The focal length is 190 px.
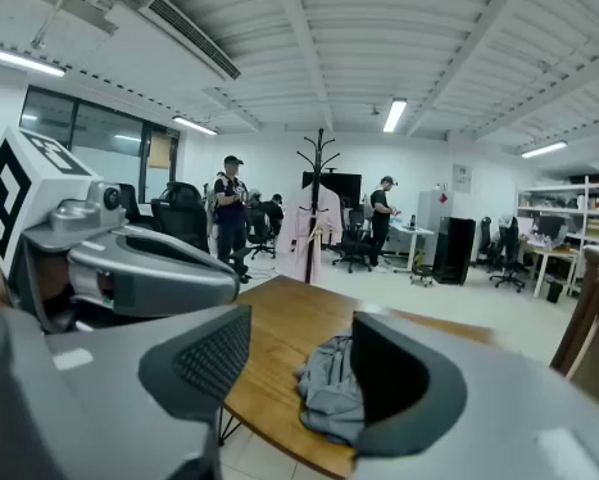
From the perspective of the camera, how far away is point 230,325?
8.3 cm

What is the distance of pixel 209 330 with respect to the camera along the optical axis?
0.07 metres

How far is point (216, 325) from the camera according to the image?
0.248ft

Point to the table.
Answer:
(280, 331)

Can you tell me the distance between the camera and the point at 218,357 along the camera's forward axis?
2.99 inches
